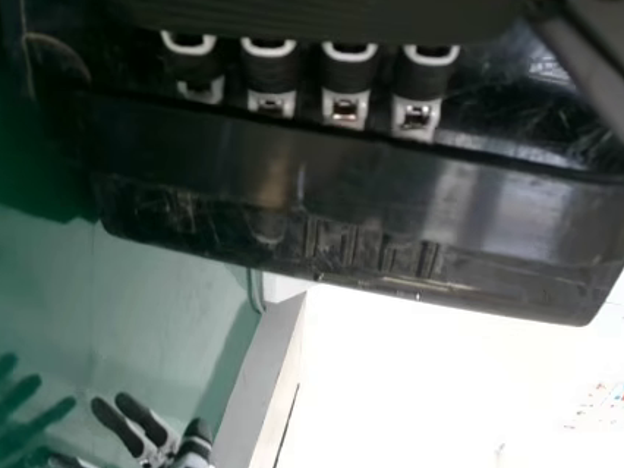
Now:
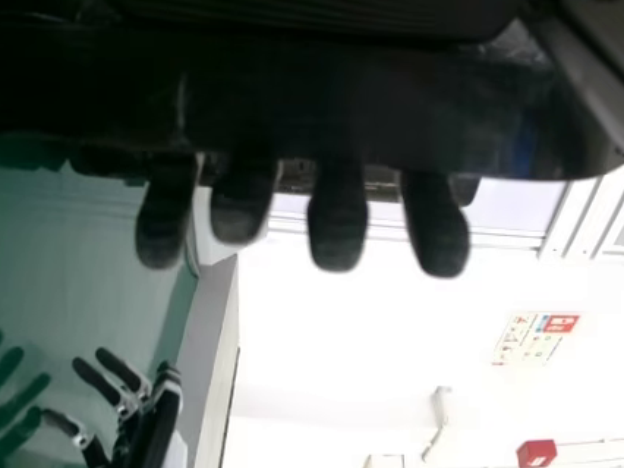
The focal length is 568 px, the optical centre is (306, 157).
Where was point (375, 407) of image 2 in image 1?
[434, 455]
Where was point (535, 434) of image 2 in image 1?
out of view
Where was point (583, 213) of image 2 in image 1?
out of view
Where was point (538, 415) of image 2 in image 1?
out of view
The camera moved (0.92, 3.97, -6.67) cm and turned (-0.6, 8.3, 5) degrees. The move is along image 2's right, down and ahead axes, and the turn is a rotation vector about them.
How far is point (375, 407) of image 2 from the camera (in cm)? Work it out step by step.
Match in image 1: (434, 455)
Lens distortion: too large to triangulate
Depth by eye ≈ 111.2 cm
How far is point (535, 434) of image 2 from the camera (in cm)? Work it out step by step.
Match in image 1: out of view, so can't triangulate
Depth by eye ≈ 108.6 cm
